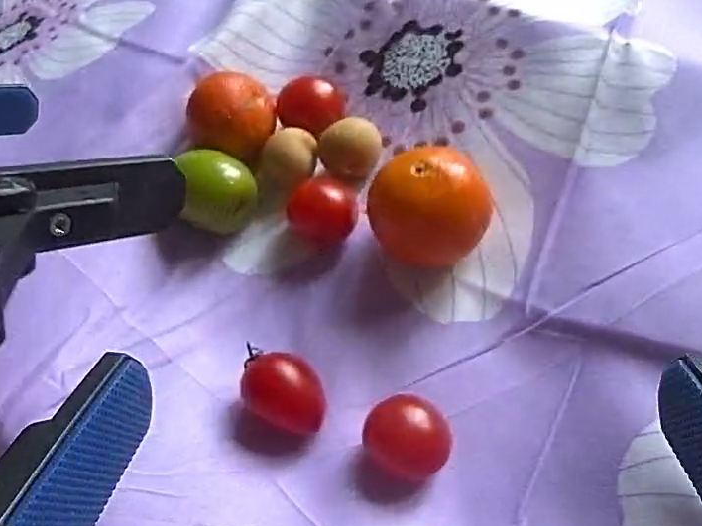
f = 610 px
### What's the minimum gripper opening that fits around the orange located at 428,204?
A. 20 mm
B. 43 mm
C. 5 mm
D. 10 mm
B. 43 mm

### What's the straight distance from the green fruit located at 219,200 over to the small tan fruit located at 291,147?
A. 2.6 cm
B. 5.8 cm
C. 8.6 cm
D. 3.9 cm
D. 3.9 cm

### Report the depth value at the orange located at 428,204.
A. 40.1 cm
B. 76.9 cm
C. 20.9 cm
C. 20.9 cm

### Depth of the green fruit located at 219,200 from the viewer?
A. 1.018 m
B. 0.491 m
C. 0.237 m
C. 0.237 m

